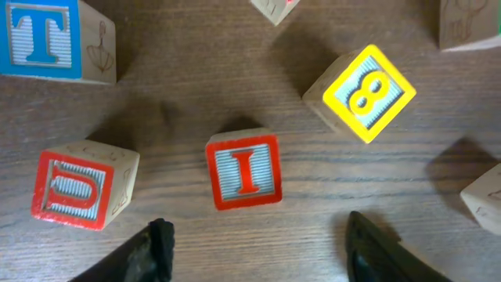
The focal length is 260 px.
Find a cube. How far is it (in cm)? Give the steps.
Pixel: (240, 151)
Edges: (210, 173), (279, 163)
Size in pixels = √((279 − 210)² + (173 − 163)²) = 70 px
Physical size ≈ 2.9 cm
Depth = focal length × physical size / size in pixels = 260 × 2.9 / 70 = 10.8 cm
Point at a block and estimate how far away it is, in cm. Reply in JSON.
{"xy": [88, 168], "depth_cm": 10.4}
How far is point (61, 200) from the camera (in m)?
0.10
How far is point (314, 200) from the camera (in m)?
0.14
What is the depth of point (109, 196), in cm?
10.6
